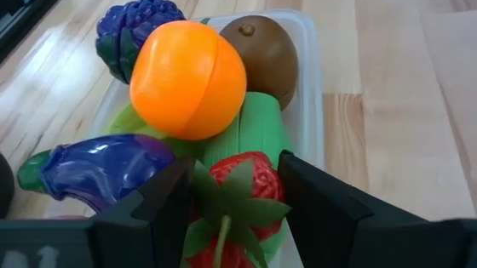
the orange fruit measured width	4.9 cm
measured distance the small red strawberry located at (267, 188) to the orange fruit located at (188, 80)	5.0 cm
